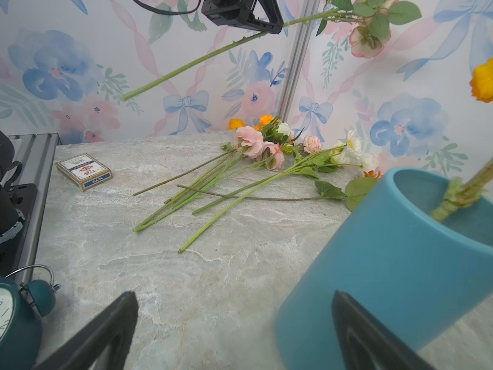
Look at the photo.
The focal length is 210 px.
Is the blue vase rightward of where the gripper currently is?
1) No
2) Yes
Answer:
2
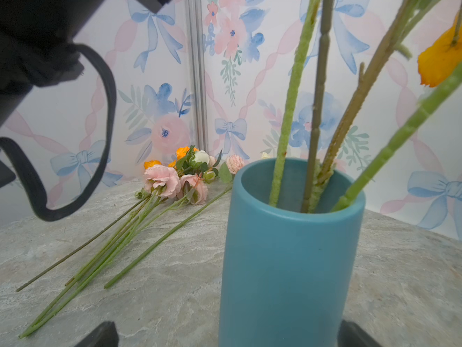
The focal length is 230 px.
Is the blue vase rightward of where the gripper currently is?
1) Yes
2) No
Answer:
1
